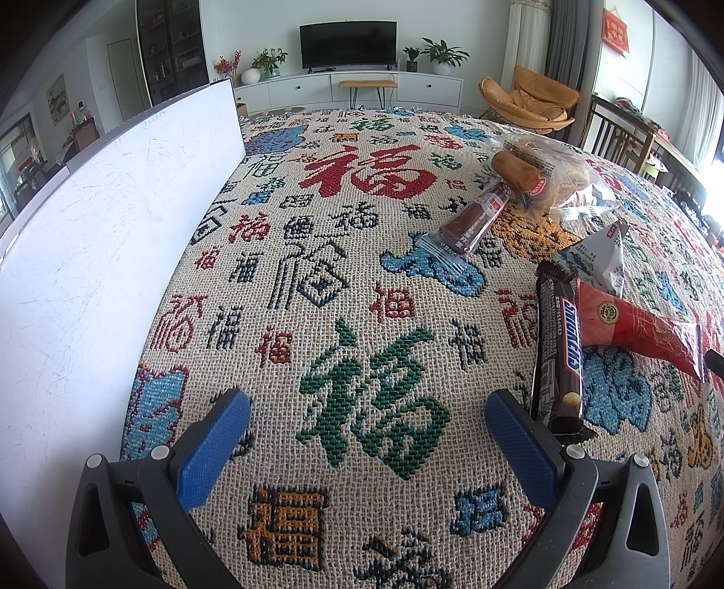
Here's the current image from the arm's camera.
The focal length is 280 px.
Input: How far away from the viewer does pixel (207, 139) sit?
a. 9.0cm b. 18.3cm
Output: b
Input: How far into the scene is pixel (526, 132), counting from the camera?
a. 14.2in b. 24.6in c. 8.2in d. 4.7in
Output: a
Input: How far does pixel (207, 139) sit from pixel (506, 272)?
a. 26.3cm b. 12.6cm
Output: a
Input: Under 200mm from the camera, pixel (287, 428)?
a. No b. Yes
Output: b
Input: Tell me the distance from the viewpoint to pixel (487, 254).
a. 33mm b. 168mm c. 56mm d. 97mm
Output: b
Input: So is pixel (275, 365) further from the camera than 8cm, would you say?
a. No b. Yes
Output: b
